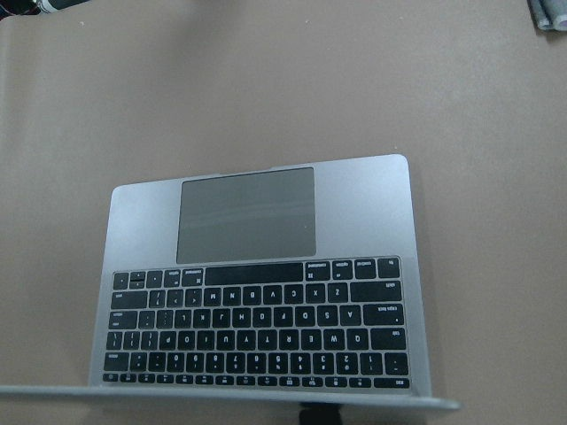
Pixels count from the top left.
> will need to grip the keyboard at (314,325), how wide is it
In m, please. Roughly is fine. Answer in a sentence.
Width-wise, the keyboard at (314,325) comes in at 0.10 meters.
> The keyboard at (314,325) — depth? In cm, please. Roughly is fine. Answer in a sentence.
The keyboard at (314,325) has a depth from the camera of 34 centimeters.
